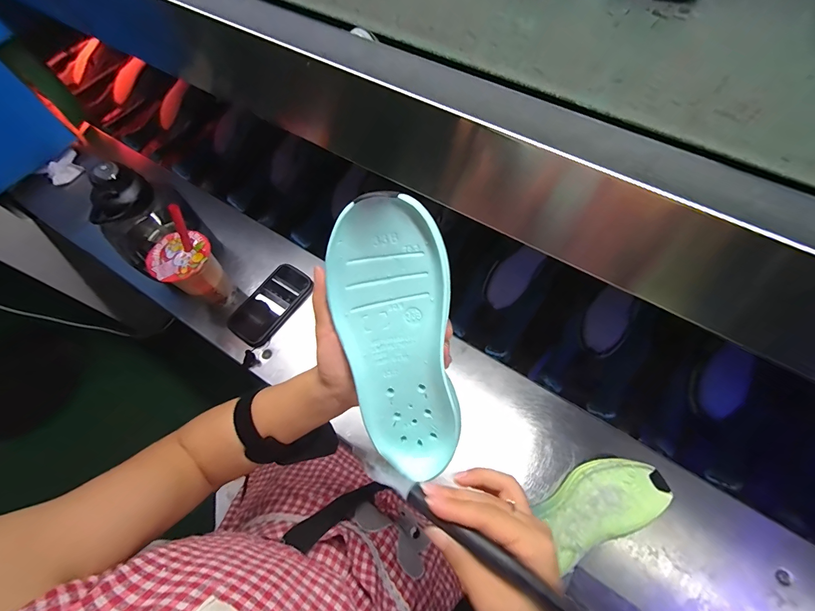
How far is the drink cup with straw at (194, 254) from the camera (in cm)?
57.4
